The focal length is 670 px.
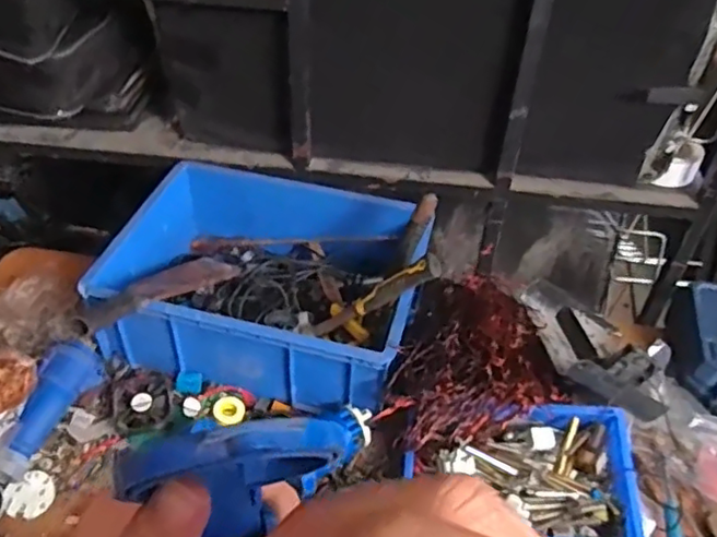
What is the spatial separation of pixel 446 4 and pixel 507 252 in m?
0.56

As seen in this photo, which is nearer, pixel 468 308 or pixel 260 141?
pixel 468 308

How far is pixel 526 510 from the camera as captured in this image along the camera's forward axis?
882 millimetres

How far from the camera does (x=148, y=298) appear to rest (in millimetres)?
976

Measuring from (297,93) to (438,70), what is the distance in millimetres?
369

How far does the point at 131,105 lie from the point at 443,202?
2.330 ft

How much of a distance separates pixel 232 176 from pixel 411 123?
40.8 cm

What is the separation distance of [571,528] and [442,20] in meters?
0.95

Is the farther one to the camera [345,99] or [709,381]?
[345,99]

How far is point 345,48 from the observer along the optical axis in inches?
52.75

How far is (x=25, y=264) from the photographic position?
125.8cm

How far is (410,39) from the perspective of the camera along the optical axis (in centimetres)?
134.1

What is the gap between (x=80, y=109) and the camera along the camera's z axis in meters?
1.20

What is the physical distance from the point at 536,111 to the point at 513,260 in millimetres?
473

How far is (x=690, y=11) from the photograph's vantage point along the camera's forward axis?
1.01 m

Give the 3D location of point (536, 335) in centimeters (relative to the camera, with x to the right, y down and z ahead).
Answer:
(26.7, 10.1, 99.7)

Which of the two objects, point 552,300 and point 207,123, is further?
point 207,123

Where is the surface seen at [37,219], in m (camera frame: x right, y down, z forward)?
(-1.010, -0.153, 2.118)

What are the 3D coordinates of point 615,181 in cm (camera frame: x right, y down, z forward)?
(49.1, -16.6, 126.1)

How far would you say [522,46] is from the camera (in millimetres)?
1053

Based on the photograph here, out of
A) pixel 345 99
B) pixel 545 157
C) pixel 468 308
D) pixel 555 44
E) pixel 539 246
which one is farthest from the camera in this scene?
pixel 539 246

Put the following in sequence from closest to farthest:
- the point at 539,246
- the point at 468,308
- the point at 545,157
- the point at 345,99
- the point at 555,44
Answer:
the point at 468,308 → the point at 555,44 → the point at 545,157 → the point at 345,99 → the point at 539,246

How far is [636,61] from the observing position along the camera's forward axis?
1.08 m
